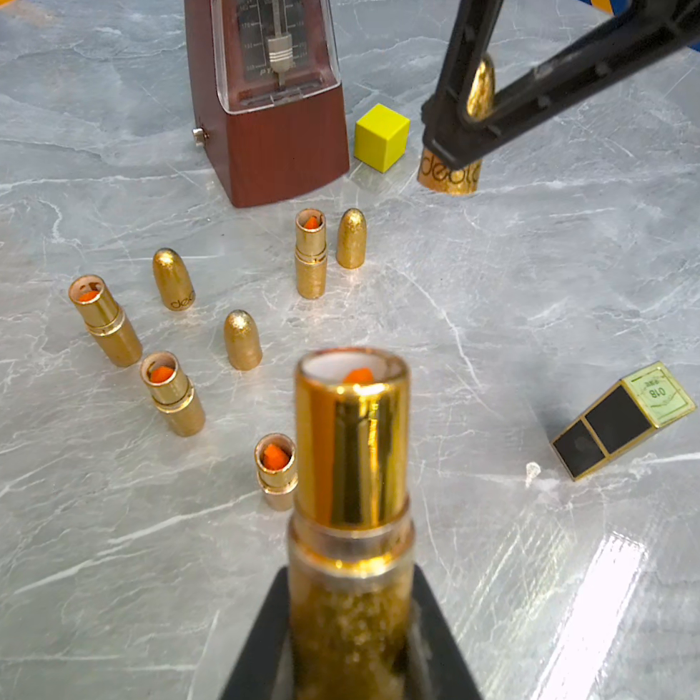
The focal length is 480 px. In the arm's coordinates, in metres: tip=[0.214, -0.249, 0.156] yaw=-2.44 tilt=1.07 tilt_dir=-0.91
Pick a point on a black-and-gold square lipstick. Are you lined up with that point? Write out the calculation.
Black-and-gold square lipstick: at (618, 420)
Spot straight below the gripper: (352, 588)
Error right in the picture ≈ 0.125 m
Error up in the picture ≈ 0.072 m
Picture right, in the arm's axes = (cos(yaw), sin(yaw)) = (cos(-2.44), sin(-2.44)) = (-0.764, -0.645)
Picture up, in the arm's axes = (-sin(yaw), cos(yaw)) = (0.645, -0.764)
Move = error right * picture right + error up * picture up = 0.125 * (-0.764, -0.645) + 0.072 * (0.645, -0.764) = (-0.049, -0.136) m
New position = tip + move = (0.214, -0.249) + (-0.049, -0.136) = (0.165, -0.385) m
Distance to move = sqrt((-0.049)^2 + (-0.136)^2) = 0.145 m
Lined up (within 0.02 m)? 0.145 >= 0.02, so no
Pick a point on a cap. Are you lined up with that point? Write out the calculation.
Cap: at (453, 176)
Spot straight below the gripper: (352, 588)
Error right in the picture ≈ 0.034 m
Error up in the picture ≈ 0.111 m
Picture right, in the arm's axes = (cos(yaw), sin(yaw)) = (cos(-2.44), sin(-2.44)) = (-0.764, -0.645)
Picture up, in the arm's axes = (-sin(yaw), cos(yaw)) = (0.645, -0.764)
Move = error right * picture right + error up * picture up = 0.034 * (-0.764, -0.645) + 0.111 * (0.645, -0.764) = (0.046, -0.107) m
New position = tip + move = (0.214, -0.249) + (0.046, -0.107) = (0.260, -0.356) m
Distance to move = sqrt(0.046^2 + (-0.107)^2) = 0.116 m
Lined up (within 0.02 m)? 0.116 >= 0.02, so no
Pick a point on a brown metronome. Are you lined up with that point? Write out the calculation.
Brown metronome: at (267, 44)
Spot straight below the gripper: (352, 588)
Error right in the picture ≈ -0.044 m
Error up in the picture ≈ 0.267 m
Picture right, in the arm's axes = (cos(yaw), sin(yaw)) = (cos(-2.44), sin(-2.44)) = (-0.764, -0.645)
Picture up, in the arm's axes = (-sin(yaw), cos(yaw)) = (0.645, -0.764)
Move = error right * picture right + error up * picture up = -0.044 * (-0.764, -0.645) + 0.267 * (0.645, -0.764) = (0.206, -0.176) m
New position = tip + move = (0.214, -0.249) + (0.206, -0.176) = (0.420, -0.425) m
Distance to move = sqrt(0.206^2 + (-0.176)^2) = 0.271 m
Lined up (within 0.02 m)? 0.271 >= 0.02, so no
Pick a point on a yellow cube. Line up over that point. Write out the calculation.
Yellow cube: at (382, 137)
Spot straight below the gripper: (352, 588)
Error right in the picture ≈ 0.031 m
Error up in the picture ≈ 0.281 m
Picture right, in the arm's axes = (cos(yaw), sin(yaw)) = (cos(-2.44), sin(-2.44)) = (-0.764, -0.645)
Picture up, in the arm's axes = (-sin(yaw), cos(yaw)) = (0.645, -0.764)
Move = error right * picture right + error up * picture up = 0.031 * (-0.764, -0.645) + 0.281 * (0.645, -0.764) = (0.158, -0.235) m
New position = tip + move = (0.214, -0.249) + (0.158, -0.235) = (0.372, -0.484) m
Distance to move = sqrt(0.158^2 + (-0.235)^2) = 0.283 m
Already lined up (within 0.02 m)? 0.283 >= 0.02, so no
